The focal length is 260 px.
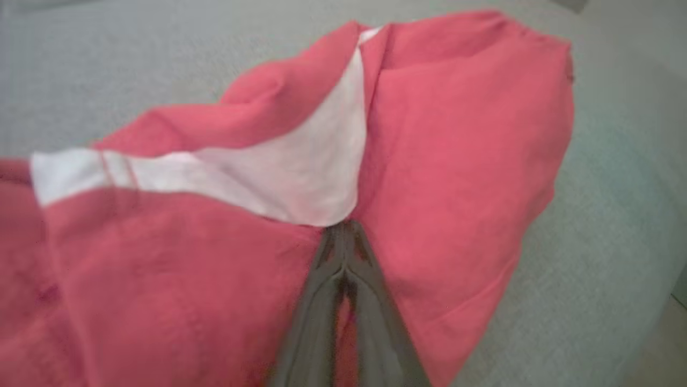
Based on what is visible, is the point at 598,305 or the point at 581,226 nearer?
the point at 598,305

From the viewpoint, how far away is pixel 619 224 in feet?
0.580

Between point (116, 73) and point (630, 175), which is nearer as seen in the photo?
point (116, 73)

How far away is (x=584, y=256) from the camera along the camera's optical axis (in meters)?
0.156

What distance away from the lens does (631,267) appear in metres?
0.164

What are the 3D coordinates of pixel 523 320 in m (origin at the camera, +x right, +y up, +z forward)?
(0.090, -0.058, 0.128)

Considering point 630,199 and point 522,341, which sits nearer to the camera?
point 522,341

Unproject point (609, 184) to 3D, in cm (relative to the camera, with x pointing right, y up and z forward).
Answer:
(20.4, 1.6, 19.4)

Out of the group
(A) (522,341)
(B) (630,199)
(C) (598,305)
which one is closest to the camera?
(A) (522,341)

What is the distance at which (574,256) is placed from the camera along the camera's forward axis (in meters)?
0.154

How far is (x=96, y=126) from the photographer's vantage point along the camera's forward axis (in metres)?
0.134

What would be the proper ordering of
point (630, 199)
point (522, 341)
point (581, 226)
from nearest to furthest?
point (522, 341) → point (581, 226) → point (630, 199)

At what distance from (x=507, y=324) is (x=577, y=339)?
45 mm

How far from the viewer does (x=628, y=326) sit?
0.145 m

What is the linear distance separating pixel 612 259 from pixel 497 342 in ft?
0.370

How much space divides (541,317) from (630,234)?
0.384ft

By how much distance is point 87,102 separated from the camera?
0.465 feet

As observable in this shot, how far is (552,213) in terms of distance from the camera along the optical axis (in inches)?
6.51

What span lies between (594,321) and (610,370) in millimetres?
25

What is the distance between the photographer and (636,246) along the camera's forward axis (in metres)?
0.172

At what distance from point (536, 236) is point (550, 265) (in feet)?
0.059

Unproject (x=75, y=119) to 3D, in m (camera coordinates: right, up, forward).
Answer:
(-0.146, 0.047, 0.136)

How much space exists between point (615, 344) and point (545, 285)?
0.054 m
